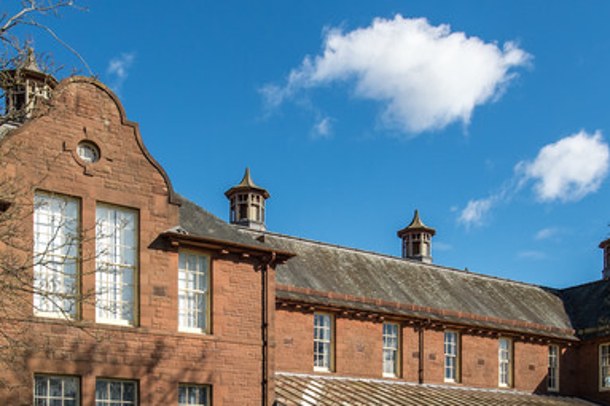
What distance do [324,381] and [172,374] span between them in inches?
279

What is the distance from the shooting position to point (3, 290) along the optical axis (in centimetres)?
917

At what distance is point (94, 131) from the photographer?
20.2 metres

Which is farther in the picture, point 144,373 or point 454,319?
point 454,319

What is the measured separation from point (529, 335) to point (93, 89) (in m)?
20.6

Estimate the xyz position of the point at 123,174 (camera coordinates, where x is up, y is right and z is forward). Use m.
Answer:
(0.66, -4.35, 20.40)

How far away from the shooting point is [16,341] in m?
17.0

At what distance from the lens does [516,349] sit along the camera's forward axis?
33194 millimetres

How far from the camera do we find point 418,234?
36.5 metres

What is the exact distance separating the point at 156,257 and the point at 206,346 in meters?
2.55

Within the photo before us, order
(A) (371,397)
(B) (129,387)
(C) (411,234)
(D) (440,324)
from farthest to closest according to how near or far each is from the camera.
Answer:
(C) (411,234) → (D) (440,324) → (A) (371,397) → (B) (129,387)

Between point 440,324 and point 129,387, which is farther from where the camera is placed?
point 440,324

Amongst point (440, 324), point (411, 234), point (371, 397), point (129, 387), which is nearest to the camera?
point (129, 387)

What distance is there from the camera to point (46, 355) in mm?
18183

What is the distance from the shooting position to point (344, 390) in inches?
993

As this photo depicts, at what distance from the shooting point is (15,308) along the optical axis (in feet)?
57.5

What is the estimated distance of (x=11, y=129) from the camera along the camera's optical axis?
19.2 m

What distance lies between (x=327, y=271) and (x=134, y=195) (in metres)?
10.2

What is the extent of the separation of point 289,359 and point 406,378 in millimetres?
5012

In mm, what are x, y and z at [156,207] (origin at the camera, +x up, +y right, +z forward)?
(-138, -3620, 20770)

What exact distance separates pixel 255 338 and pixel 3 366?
22.1 ft

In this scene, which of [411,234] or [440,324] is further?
[411,234]

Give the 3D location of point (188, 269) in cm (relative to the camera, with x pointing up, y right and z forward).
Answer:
(-169, -292, 2124)
